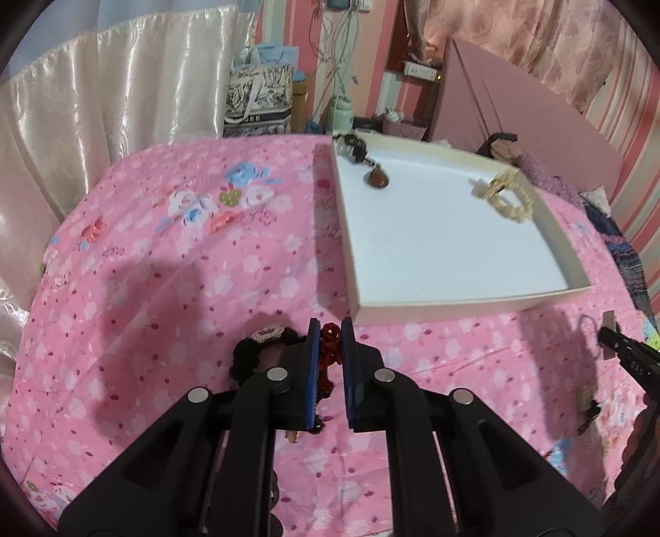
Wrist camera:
The surface at (278, 469) lies at a distance from the surface at (514, 372) of about 20 cm.
The distance between the lens and the surface at (416, 267) is 22 cm.
The surface at (514, 372) appears at a camera distance of 17 cm.
The camera sees the surface at (211, 350) at a depth of 16 cm.
Depth comparison of the surface at (186, 438) and the surface at (278, 469): the farther is the surface at (278, 469).
The surface at (325, 228) and the surface at (204, 162) differ in depth, and the closer of them is the surface at (325, 228).
Straight-line distance, the surface at (204, 162) to the surface at (186, 438): 31 cm.
